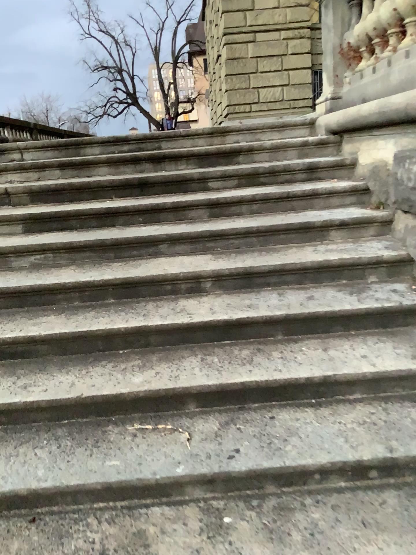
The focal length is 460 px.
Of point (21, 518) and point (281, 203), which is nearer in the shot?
point (21, 518)

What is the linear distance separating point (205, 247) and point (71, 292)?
76 centimetres

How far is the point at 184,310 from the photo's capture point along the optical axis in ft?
7.09

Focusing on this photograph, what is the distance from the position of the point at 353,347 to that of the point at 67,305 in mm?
1362

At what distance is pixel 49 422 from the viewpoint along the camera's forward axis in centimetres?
181

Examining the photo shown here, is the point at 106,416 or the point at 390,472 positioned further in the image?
the point at 106,416

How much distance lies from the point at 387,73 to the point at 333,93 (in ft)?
3.25

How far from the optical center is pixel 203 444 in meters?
1.64

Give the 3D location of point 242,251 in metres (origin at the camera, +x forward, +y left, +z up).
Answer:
(2.46, -0.19, 0.11)

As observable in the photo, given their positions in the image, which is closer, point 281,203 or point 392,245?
point 392,245

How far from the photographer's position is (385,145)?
250 centimetres

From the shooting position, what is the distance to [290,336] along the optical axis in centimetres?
209

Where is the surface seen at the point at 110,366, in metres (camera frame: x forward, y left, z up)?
(1.96, 0.41, -0.41)

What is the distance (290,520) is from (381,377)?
0.67 m

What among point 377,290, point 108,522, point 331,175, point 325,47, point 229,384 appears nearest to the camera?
point 108,522

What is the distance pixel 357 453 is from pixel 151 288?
1281 mm

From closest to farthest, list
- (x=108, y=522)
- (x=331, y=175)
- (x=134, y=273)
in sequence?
1. (x=108, y=522)
2. (x=134, y=273)
3. (x=331, y=175)

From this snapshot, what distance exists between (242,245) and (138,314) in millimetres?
740

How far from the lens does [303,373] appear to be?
1.81 m

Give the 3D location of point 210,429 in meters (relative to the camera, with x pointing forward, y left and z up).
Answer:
(1.71, -0.01, -0.59)

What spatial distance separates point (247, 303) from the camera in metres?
2.17

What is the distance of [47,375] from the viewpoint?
6.34 feet

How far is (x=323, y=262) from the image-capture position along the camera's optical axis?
236 centimetres
